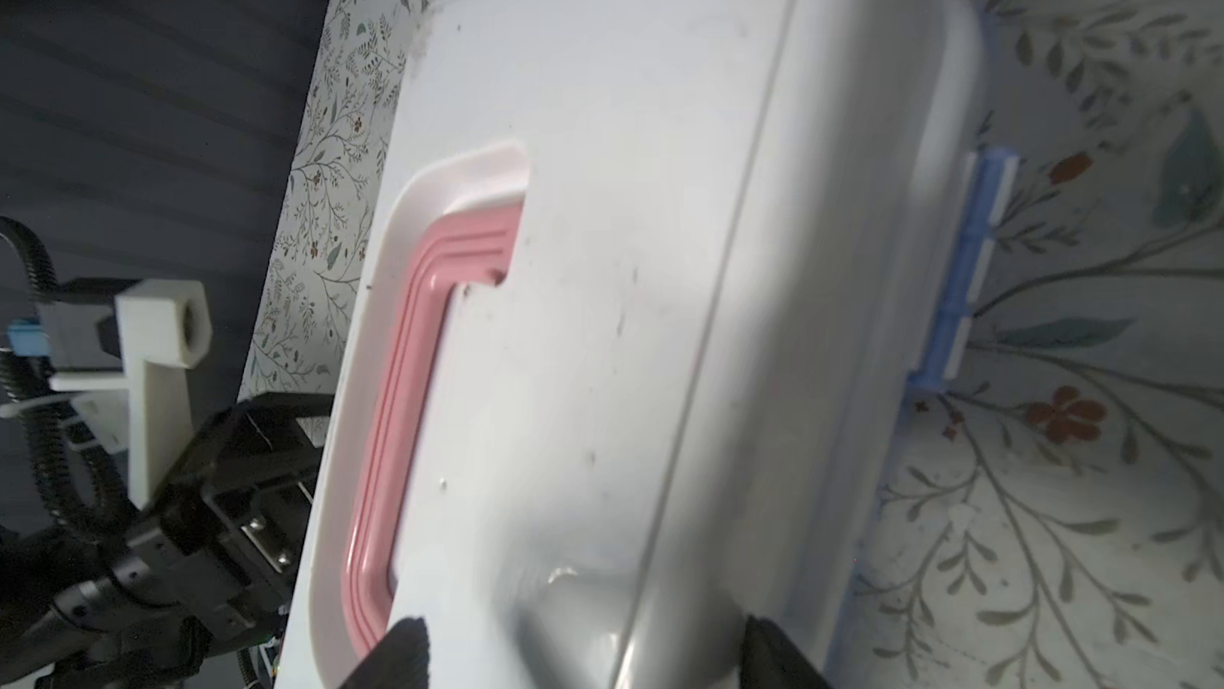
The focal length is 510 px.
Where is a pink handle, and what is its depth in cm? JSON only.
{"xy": [468, 242], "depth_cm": 13.3}
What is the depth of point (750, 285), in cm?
8.0
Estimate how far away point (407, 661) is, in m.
0.08
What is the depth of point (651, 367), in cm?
8.9
